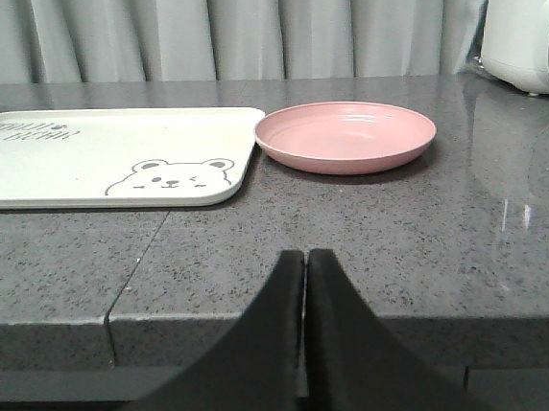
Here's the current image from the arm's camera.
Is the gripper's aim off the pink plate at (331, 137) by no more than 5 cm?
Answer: no
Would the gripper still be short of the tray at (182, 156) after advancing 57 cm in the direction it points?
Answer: no
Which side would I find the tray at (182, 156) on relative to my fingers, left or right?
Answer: left
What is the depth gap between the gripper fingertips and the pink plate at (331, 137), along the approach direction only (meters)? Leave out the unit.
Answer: 0.426
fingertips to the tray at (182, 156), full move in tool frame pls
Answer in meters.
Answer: left by 0.131, then down by 0.105, then forward by 0.385
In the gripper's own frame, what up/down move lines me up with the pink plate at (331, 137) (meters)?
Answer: down by 0.096
